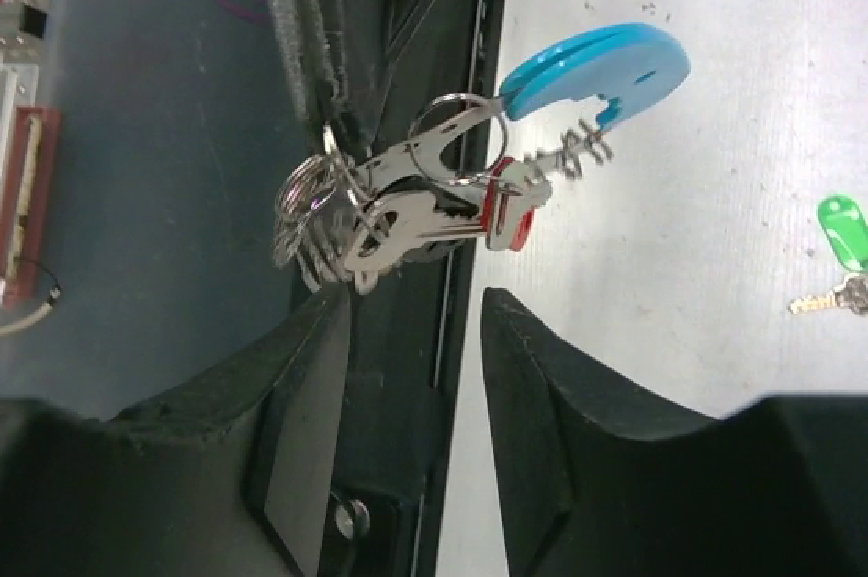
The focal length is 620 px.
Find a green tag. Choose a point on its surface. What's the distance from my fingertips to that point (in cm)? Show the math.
Where the fingertips would meet: at (414, 301), depth ≈ 14.9 cm
Green tag: at (849, 237), depth ≈ 38.1 cm
Forward = object depth - fingertip depth = 38.1 - 14.9 = 23.2 cm
Right of the fingertips ≈ 26.6 cm
Down from the fingertips ≈ -1.0 cm
Distance = √(forward² + right² + down²) = √(23.2² + 26.6² + (-1.0)²) = 35.3 cm
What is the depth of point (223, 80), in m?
0.58
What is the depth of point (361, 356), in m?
0.50
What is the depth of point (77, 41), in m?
0.67
